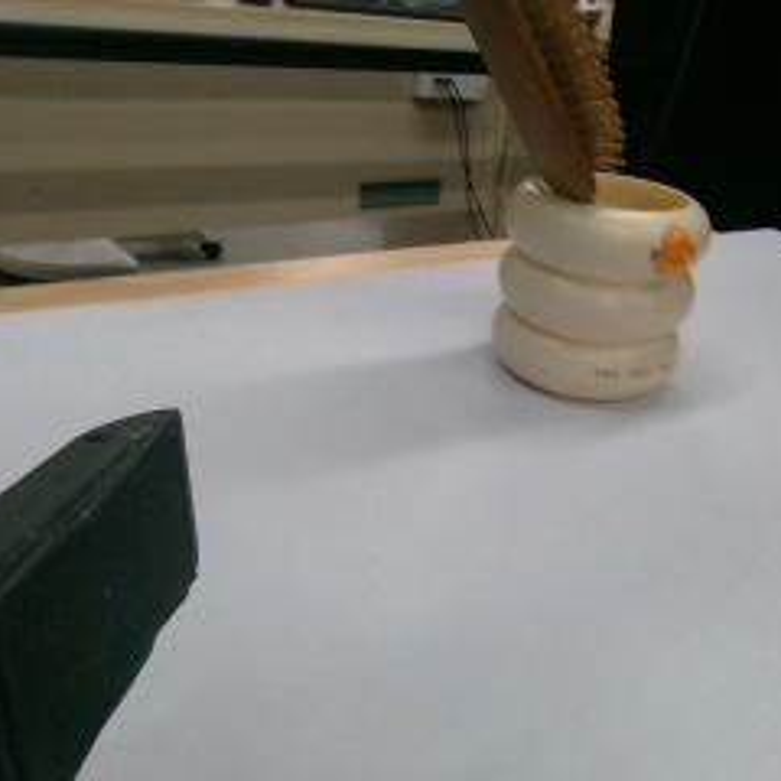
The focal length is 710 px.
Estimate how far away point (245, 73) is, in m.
1.35
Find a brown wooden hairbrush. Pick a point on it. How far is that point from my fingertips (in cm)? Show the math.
Where the fingertips would meet: at (513, 437), depth ~ 11.4 cm
Brown wooden hairbrush: at (535, 40), depth ~ 28.2 cm
Ahead = object depth - fingertip depth = 28.2 - 11.4 = 16.8 cm
Right of the fingertips ~ 2.3 cm
Down from the fingertips ~ -14.8 cm
Total distance = sqrt(ahead**2 + right**2 + down**2) = sqrt(16.8**2 + 2.3**2 + (-14.8)**2) = 22.5 cm
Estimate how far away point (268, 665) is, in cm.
21.0
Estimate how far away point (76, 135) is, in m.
1.27
